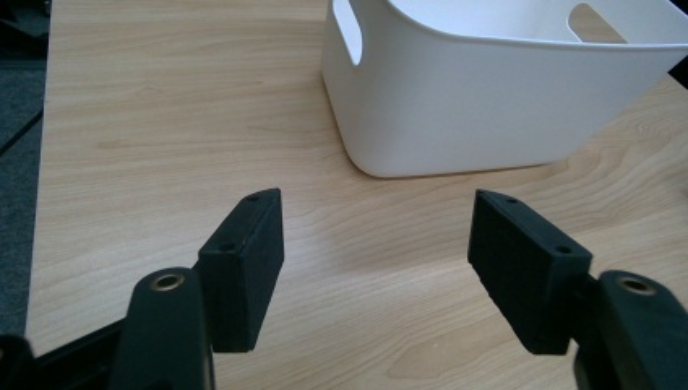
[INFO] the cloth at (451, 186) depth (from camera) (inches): cloth not visible
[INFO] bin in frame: yes
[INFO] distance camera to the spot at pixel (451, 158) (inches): 11.8
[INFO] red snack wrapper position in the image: red snack wrapper not visible
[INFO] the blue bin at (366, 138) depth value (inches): not in view
